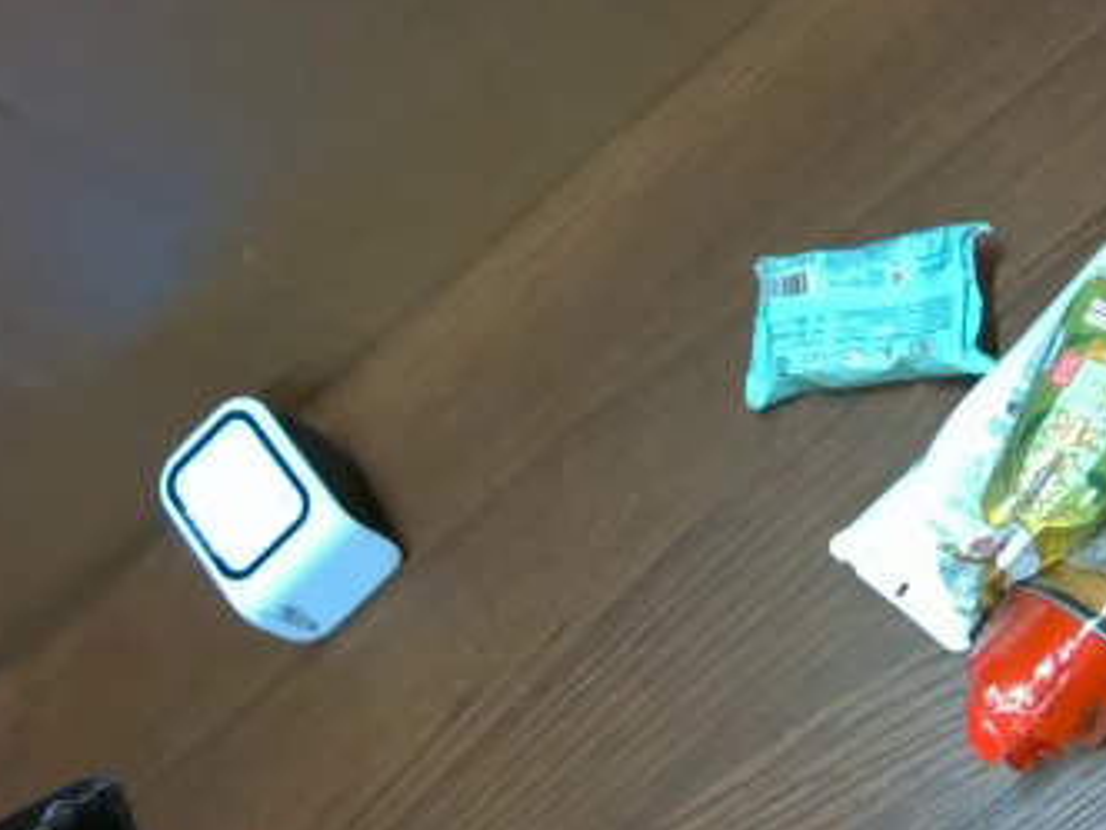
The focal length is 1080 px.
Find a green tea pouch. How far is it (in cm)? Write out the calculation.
Location: (874, 308)
Edge pixels: (753, 333), (980, 297)
Span in pixels = √((980 − 753)² + (333 − 297)²) = 230 px
Actual span ≈ 11.9 cm
Depth = focal length × actual span / span in pixels = 1080 × 11.9 / 230 = 55.9 cm
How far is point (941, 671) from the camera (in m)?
0.483
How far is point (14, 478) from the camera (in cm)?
68.3
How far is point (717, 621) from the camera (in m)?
0.543
